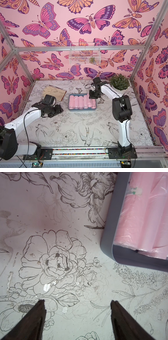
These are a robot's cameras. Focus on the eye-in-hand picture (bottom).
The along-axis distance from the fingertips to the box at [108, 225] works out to 104 millimetres.
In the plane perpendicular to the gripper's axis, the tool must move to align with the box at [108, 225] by 50 millimetres right and 48 millimetres up.
